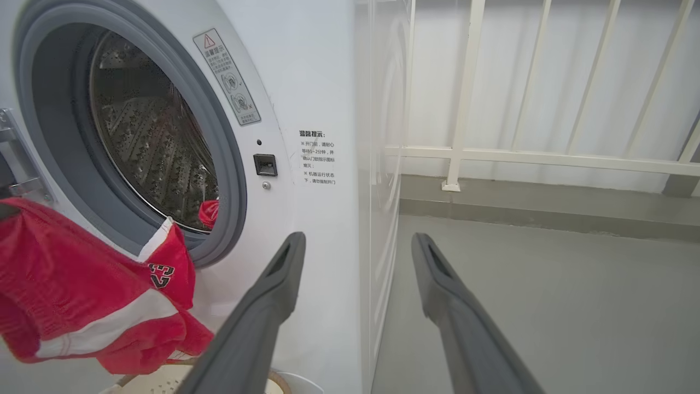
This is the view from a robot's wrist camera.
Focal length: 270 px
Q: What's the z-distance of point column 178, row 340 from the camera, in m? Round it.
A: 0.26 meters.
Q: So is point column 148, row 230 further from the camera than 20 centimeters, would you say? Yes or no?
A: Yes.
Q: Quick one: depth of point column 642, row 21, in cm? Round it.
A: 72 centimeters.
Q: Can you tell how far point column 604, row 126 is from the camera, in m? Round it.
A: 0.86 meters.
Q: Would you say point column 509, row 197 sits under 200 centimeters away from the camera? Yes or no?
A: Yes.
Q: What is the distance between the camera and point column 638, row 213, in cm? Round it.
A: 86 centimeters.
